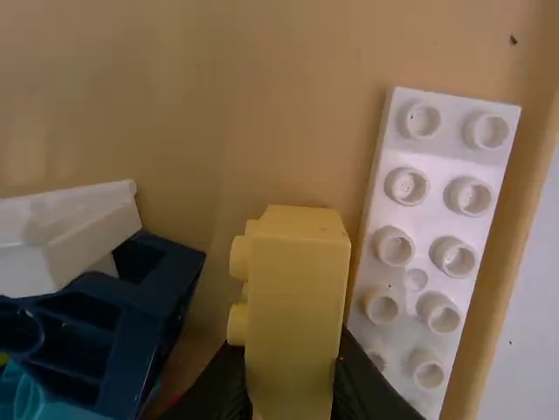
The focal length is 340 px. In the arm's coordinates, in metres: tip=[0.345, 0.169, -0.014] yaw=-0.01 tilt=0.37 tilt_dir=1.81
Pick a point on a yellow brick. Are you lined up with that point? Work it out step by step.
Yellow brick: pixel (297, 306)
Spot straight below the gripper: (288, 337)
Offset right in the picture ≈ 0.004 m
Offset up in the picture ≈ 0.017 m
Picture right, in the arm's axes = (cos(yaw), sin(yaw)) = (cos(-0.01), sin(-0.01)) = (1.000, -0.010)
Picture up, in the arm's axes = (-sin(yaw), cos(yaw)) = (0.010, 1.000)
Move = offset right × picture right + offset up × picture up = 0.004 × (1.000, -0.010) + 0.017 × (0.010, 1.000) = (0.004, 0.017) m
New position = tip + move = (0.345, 0.169) + (0.004, 0.017) = (0.349, 0.186) m
Distance to move = √(0.004² + 0.017²) = 0.017 m
Lined up (within 0.02 m)? 0.017 < 0.02, so yes
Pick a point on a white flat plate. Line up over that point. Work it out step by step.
White flat plate: pixel (437, 236)
Spot straight below the gripper: (288, 337)
Offset right in the picture ≈ 0.040 m
Offset up in the picture ≈ 0.028 m
Picture right, in the arm's axes = (cos(yaw), sin(yaw)) = (cos(-0.01), sin(-0.01)) = (1.000, -0.010)
Picture up, in the arm's axes = (-sin(yaw), cos(yaw)) = (0.010, 1.000)
Move = offset right × picture right + offset up × picture up = 0.040 × (1.000, -0.010) + 0.028 × (0.010, 1.000) = (0.040, 0.028) m
New position = tip + move = (0.345, 0.169) + (0.040, 0.028) = (0.385, 0.197) m
Distance to move = √(0.040² + 0.028²) = 0.049 m
Lined up to begin with (within 0.02 m)? 0.049 ≥ 0.02, so no
